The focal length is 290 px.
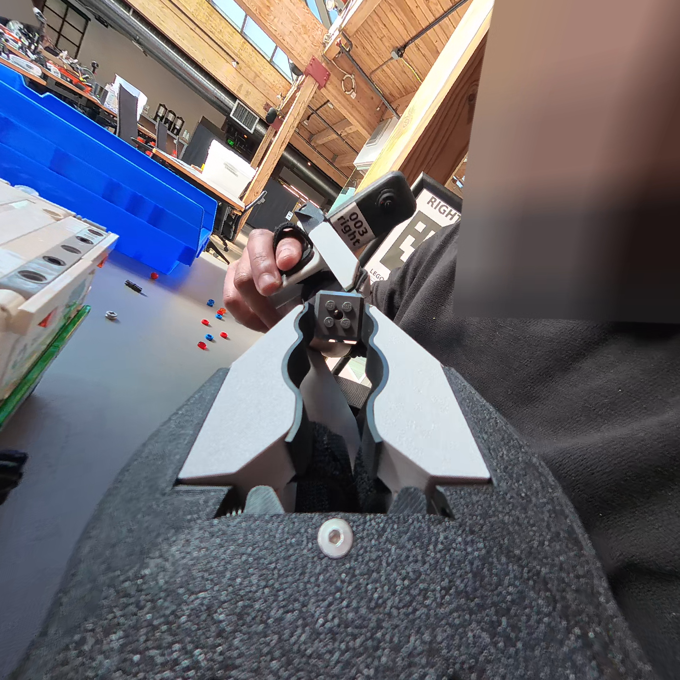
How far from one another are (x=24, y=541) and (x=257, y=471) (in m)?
0.112

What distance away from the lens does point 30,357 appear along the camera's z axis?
107 millimetres

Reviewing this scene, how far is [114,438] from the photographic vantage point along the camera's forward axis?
15.4 centimetres

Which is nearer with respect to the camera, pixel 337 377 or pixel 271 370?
pixel 271 370

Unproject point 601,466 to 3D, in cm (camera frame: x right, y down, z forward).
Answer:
(17.5, 8.5, 19.1)

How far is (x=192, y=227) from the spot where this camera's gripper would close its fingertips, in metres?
0.299

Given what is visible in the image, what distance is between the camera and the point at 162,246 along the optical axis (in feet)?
1.172

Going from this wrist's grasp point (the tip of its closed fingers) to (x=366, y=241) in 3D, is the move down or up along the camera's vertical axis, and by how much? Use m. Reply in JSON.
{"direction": "up", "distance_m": 0.084}

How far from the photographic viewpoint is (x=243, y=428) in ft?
0.243

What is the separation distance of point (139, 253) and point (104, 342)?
0.657 ft

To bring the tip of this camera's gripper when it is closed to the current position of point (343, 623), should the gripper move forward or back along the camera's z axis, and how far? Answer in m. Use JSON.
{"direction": "back", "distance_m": 0.112}

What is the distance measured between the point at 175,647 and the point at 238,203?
3.032 m

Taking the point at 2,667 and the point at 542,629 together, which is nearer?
the point at 542,629

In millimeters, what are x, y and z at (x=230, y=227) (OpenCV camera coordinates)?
(-1187, -1214, 3079)

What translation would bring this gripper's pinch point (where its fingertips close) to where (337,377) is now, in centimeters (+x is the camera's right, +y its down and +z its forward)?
(-0.5, 8.4, 38.1)

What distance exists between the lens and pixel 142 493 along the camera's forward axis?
6.0cm

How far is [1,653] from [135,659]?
9.8 centimetres

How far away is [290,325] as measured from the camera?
11.7 cm

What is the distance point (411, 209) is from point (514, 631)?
275mm

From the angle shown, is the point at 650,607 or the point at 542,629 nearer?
the point at 542,629

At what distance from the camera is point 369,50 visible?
3969 millimetres

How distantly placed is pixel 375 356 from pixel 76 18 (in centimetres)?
844.4

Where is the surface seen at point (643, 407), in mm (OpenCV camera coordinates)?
(205, 45, 193)

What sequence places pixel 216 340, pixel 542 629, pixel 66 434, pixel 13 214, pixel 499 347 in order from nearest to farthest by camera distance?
pixel 542 629 → pixel 13 214 → pixel 66 434 → pixel 499 347 → pixel 216 340

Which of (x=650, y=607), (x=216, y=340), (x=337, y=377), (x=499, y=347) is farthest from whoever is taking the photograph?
(x=337, y=377)

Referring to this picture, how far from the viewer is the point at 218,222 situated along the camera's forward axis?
9.796ft

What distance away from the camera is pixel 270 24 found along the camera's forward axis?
3.820m
